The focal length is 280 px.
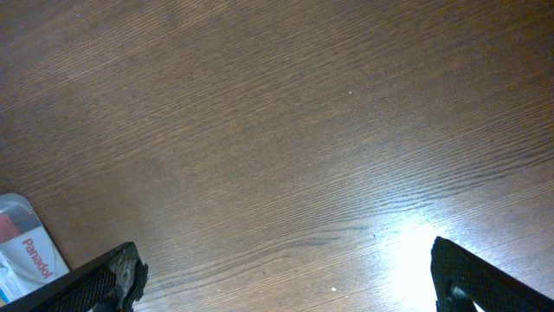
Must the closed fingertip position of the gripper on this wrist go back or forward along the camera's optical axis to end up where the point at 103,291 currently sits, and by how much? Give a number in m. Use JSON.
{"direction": "back", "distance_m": 0.024}

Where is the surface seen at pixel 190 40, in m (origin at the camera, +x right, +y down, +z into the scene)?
(-0.087, -0.119, 0.290)

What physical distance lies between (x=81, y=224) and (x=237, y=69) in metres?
0.258

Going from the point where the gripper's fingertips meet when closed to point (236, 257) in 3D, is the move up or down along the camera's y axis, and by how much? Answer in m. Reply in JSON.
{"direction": "down", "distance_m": 0.086}

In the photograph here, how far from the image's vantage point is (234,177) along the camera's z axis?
0.313 m

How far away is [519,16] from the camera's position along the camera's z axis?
0.902ft

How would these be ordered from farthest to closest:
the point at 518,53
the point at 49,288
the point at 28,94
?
1. the point at 28,94
2. the point at 518,53
3. the point at 49,288

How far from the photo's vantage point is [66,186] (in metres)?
0.321

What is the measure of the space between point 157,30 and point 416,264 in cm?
38.5

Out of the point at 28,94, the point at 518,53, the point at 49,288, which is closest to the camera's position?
the point at 49,288

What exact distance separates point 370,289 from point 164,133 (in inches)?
11.68

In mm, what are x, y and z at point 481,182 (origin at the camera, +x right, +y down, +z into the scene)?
(226, 30, 303)

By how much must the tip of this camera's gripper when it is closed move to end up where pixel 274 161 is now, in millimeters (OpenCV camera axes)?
(1, -28, 213)

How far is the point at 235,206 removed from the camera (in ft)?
1.045

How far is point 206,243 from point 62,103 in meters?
0.223

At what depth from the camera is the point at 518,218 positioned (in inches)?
12.15

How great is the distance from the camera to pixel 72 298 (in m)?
0.061

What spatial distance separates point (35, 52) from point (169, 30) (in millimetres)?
148

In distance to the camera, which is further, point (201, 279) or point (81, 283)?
point (201, 279)

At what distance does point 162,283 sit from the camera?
33.9 centimetres

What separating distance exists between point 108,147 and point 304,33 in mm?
246

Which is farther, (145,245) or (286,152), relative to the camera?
(145,245)

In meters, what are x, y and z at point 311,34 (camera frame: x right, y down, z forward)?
(0.037, -0.123, 0.285)

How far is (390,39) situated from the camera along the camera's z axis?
283 millimetres

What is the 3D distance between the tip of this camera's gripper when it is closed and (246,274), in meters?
0.262

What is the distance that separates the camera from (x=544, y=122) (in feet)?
0.953

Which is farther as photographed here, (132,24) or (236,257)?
(236,257)
